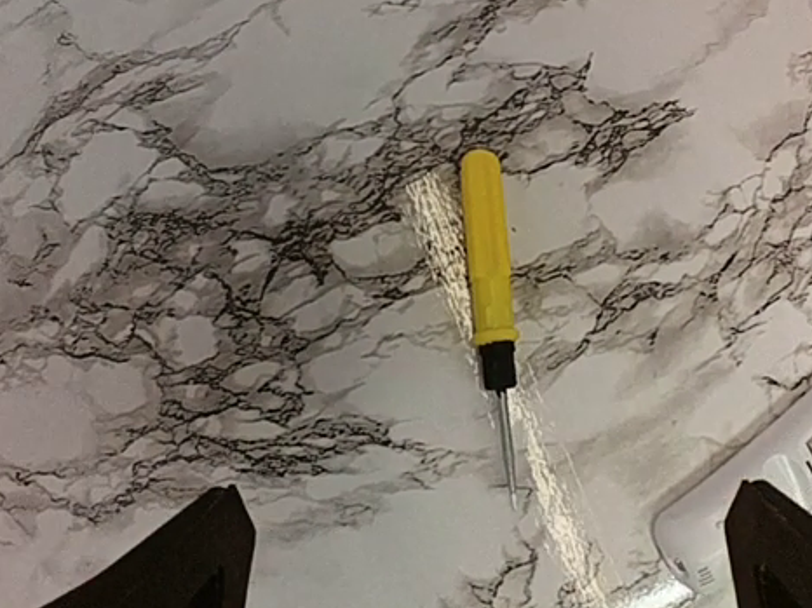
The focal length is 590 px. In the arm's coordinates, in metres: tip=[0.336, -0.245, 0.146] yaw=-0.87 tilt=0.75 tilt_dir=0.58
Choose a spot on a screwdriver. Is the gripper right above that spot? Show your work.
Screwdriver: at (481, 178)
Where the gripper would land: (453, 461)
Offset right in the image: about 0.012 m
Offset up in the image: about 0.115 m
Image right, in the arm's axes = (cos(yaw), sin(yaw)) = (cos(-0.87), sin(-0.87)) = (0.645, -0.764)
Image up, in the arm's axes = (-sin(yaw), cos(yaw)) = (0.764, 0.645)
Move = offset right * image right + offset up * image up = 0.012 * (0.645, -0.764) + 0.115 * (0.764, 0.645) = (0.096, 0.065) m
Goal = tip + move = (0.336, -0.245) + (0.096, 0.065) = (0.432, -0.180) m
Length of the move = sqrt(0.096^2 + 0.065^2) = 0.116 m
Lined up (within 0.02 m)? 0.116 >= 0.02, so no
